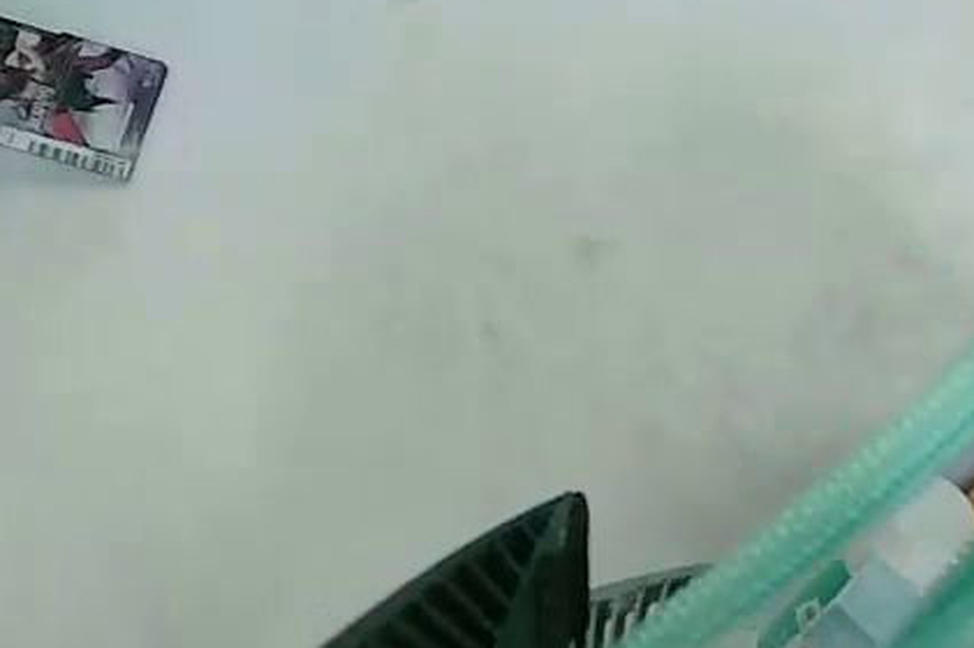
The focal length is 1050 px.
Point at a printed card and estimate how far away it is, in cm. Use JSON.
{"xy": [33, 84], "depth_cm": 34.4}
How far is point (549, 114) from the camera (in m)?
0.371
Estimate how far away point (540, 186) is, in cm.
36.8
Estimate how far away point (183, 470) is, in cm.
36.8
